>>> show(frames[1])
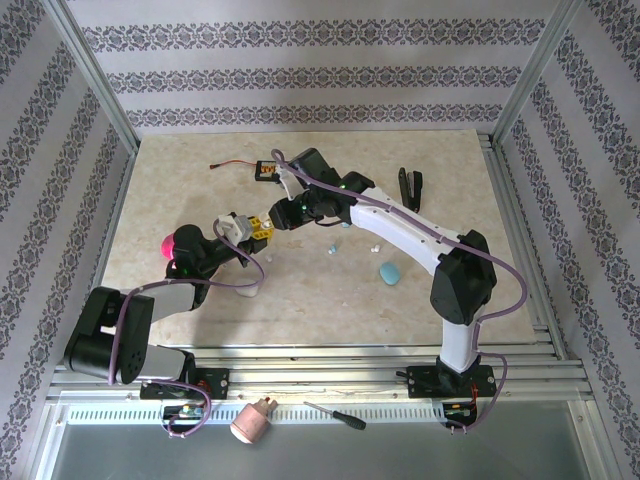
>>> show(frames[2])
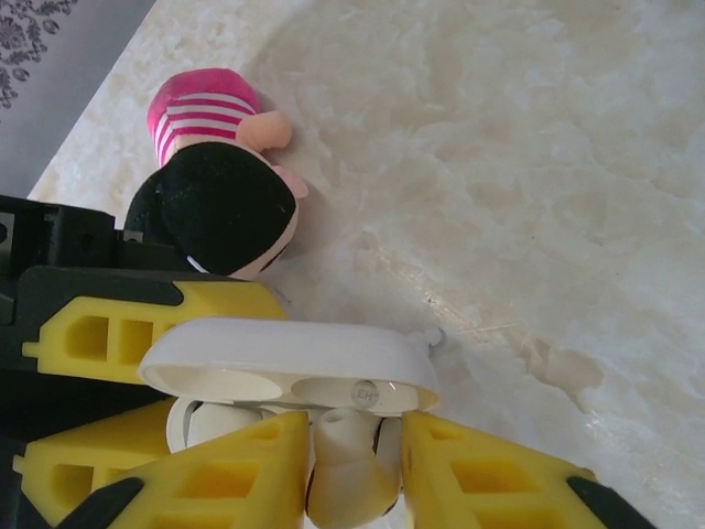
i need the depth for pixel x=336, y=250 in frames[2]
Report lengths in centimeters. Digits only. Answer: 31.6
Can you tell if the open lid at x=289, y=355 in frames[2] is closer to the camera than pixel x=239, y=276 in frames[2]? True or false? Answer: True
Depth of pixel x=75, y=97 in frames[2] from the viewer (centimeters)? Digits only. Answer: 49.9
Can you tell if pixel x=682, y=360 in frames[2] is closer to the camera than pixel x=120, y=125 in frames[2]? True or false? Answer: True
